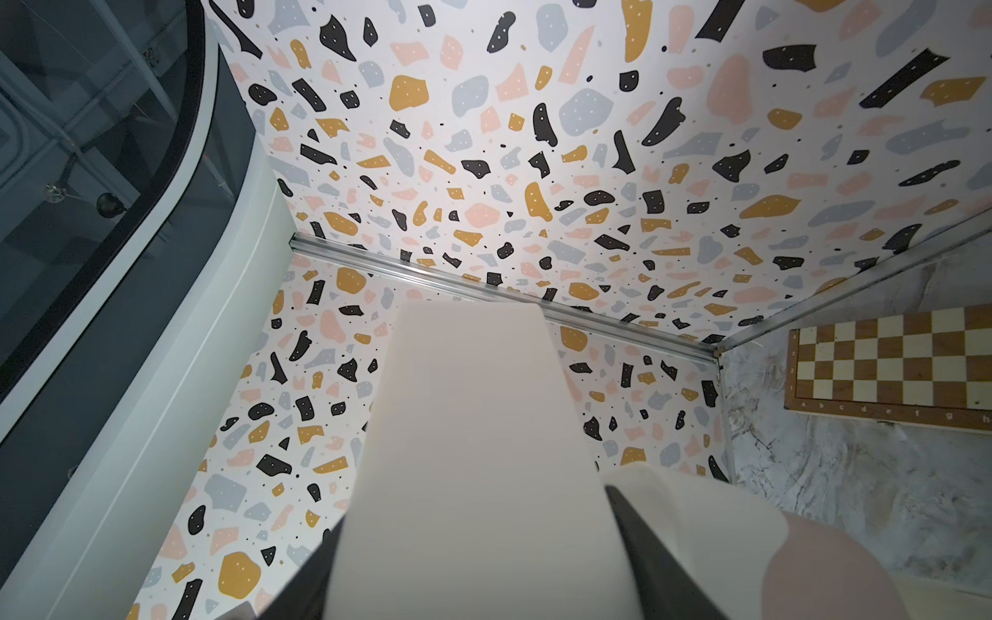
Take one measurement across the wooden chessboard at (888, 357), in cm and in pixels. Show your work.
True size ≈ 11.8 cm
Edges: (888, 316), (888, 420)
Size in pixels = 420 − 316 = 104 px
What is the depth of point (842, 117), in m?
0.362
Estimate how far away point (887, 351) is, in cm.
42.5
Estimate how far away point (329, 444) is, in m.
0.633
